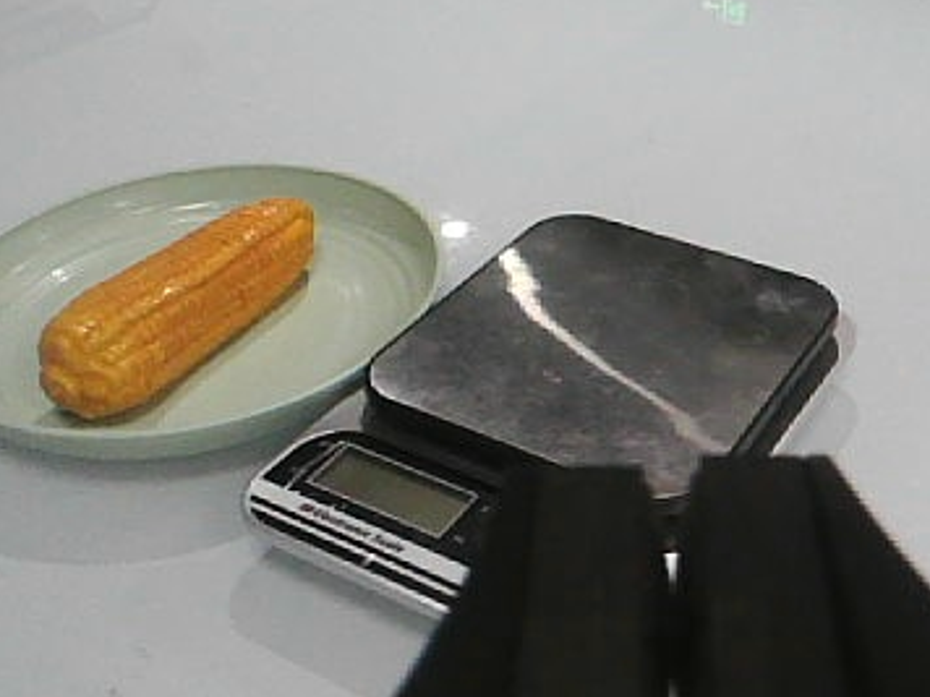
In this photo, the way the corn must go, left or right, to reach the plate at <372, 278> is right.
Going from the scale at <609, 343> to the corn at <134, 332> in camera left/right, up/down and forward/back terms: 172 mm to the left, 4 mm up and 2 mm forward.
